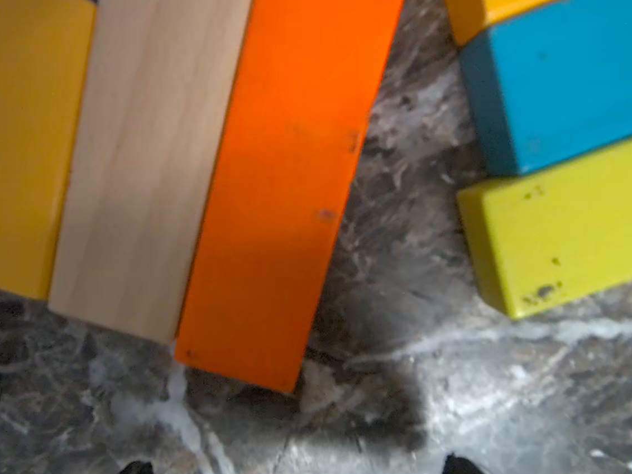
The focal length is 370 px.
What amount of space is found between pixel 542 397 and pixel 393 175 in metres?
0.071

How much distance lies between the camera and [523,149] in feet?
0.274

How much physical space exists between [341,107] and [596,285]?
6.8cm

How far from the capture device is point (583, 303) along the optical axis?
0.103m

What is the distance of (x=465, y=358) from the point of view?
0.103m

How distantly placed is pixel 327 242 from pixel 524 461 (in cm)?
8.5

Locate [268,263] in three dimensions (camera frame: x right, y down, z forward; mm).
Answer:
(-11, 6, 83)

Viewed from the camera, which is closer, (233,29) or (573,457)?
(233,29)

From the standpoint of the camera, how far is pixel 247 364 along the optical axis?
85 millimetres

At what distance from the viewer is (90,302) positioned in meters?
0.081

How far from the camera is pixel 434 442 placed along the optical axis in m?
0.105

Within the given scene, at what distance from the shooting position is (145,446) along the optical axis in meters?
0.099

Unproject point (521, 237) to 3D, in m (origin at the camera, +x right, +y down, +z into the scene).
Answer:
(0.045, 0.000, 0.086)

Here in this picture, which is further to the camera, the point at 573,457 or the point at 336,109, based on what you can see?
the point at 573,457

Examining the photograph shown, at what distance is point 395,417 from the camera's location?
4.06 inches

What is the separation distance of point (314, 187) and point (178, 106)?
0.106 feet

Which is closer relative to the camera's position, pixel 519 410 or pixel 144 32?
pixel 144 32

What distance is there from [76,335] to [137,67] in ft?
0.216

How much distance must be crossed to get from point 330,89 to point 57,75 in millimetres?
56

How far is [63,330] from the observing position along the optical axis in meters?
0.095

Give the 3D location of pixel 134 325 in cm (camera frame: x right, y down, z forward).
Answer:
(-4.2, 1.9, 8.2)
